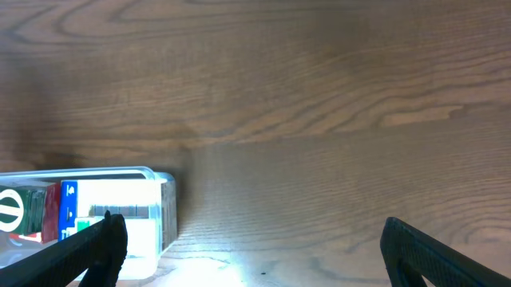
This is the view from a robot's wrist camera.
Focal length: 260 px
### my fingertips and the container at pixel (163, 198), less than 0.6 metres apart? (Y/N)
Y

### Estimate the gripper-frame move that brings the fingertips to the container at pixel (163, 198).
left 0.127 metres / down 0.150 metres / forward 0.223 metres

